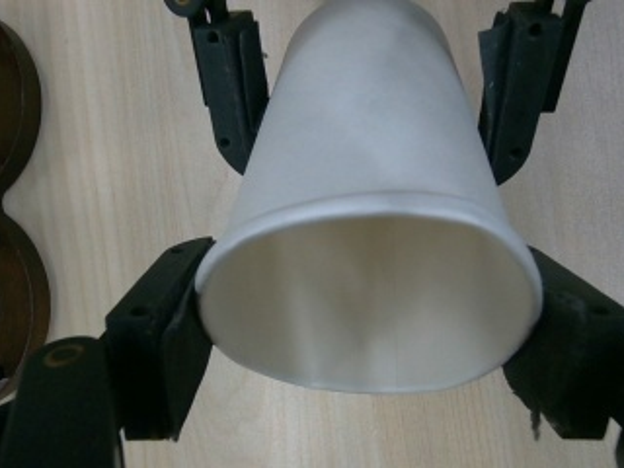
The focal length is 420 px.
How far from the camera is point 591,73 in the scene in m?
0.167

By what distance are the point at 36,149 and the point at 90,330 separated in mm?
96

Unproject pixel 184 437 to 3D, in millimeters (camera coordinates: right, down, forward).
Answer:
(-59, 94, 194)

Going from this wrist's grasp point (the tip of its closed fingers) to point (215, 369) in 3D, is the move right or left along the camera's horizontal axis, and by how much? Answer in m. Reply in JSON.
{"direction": "left", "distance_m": 0.054}

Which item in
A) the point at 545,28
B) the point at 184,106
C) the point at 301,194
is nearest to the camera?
the point at 301,194

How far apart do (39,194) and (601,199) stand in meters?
0.256

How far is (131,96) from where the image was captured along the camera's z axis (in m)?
0.204

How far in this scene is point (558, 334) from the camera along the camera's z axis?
0.216ft

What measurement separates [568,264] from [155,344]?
163 millimetres

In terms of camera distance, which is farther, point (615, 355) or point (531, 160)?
point (531, 160)

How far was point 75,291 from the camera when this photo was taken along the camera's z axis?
207 mm

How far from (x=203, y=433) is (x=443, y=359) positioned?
15.0cm

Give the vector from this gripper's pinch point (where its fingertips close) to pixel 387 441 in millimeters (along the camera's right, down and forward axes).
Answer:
(22, 80, 64)

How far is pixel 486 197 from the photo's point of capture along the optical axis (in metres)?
0.060

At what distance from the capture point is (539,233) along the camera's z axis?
0.169 metres

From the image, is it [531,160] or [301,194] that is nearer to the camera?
[301,194]

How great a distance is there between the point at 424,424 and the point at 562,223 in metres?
0.099

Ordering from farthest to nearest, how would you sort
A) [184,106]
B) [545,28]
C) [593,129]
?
[184,106]
[593,129]
[545,28]

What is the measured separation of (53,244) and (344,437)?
16.7cm

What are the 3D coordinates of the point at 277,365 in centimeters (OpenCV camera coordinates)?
(-0.7, 2.6, 8.5)

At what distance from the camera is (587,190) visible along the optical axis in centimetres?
16.6

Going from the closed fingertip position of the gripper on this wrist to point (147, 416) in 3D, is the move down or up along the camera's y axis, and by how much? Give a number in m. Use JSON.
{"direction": "down", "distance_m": 0.022}

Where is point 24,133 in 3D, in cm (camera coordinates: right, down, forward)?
(-14.1, -4.9, 20.6)

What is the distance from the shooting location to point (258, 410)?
0.188 m

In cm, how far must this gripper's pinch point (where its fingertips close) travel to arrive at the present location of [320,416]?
10.0

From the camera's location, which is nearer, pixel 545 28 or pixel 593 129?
pixel 545 28

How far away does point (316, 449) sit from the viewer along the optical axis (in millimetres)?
182
